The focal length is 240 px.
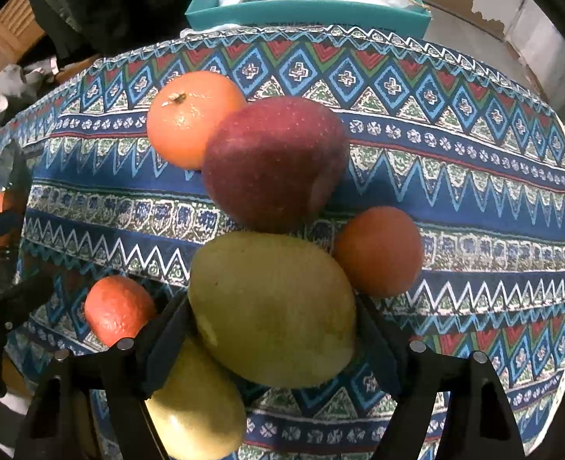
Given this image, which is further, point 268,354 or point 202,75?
point 202,75

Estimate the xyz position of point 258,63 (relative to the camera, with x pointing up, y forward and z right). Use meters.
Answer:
(0.128, 0.154, -0.017)

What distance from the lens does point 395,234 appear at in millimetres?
103

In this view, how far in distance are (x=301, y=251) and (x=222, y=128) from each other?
2.47 inches

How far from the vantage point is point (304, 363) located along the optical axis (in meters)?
0.083

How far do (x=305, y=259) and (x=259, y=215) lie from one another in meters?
0.027

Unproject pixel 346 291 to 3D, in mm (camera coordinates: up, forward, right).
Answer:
(-25, 94, 26)

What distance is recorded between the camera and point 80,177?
6.13 inches

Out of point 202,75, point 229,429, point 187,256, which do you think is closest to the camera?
point 229,429

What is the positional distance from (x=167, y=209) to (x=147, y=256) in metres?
0.036

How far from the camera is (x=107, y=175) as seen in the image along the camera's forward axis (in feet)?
0.520

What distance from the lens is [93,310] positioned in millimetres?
101

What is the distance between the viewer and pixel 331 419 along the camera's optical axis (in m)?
0.113

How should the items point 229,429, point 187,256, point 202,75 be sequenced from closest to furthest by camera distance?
point 229,429 < point 202,75 < point 187,256

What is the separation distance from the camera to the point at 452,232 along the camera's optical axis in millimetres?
136

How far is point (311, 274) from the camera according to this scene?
0.088 meters

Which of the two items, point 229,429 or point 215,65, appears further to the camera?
point 215,65

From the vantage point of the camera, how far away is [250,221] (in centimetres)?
10.5

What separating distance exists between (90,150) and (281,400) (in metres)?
0.251

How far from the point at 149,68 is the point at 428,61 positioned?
0.821 feet

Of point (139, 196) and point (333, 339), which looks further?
point (139, 196)

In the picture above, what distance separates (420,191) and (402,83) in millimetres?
89

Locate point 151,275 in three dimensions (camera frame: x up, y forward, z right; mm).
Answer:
(-31, 145, -88)
